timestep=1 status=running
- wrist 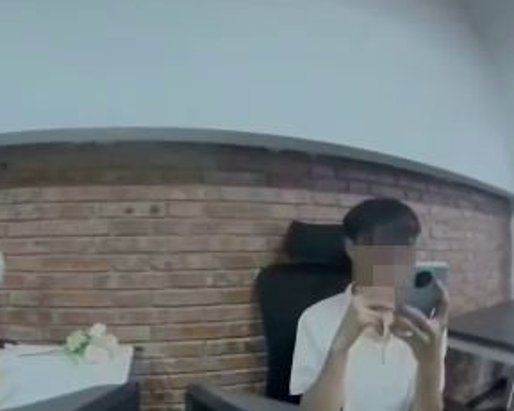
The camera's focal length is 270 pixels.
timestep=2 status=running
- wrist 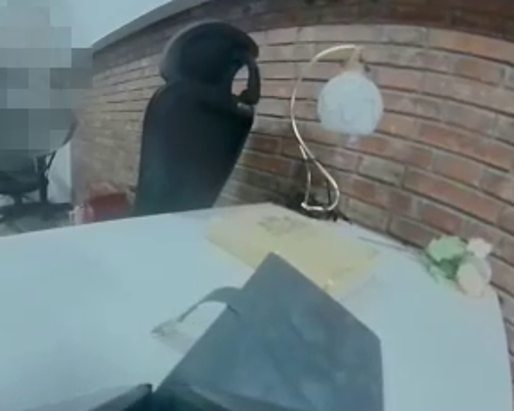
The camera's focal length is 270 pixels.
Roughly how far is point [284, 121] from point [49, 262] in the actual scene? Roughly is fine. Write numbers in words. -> seventy-nine centimetres
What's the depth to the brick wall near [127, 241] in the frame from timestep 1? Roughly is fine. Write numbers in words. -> seventy-eight centimetres
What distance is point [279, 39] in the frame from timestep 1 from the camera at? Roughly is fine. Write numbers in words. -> one hundred two centimetres
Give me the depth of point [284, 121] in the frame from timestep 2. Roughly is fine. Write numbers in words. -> eighty-eight centimetres
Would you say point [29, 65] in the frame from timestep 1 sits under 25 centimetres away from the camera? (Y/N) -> N
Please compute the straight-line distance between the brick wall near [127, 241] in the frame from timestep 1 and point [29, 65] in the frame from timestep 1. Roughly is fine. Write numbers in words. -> sixty-eight centimetres
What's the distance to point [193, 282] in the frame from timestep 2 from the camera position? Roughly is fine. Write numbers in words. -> thirty centimetres
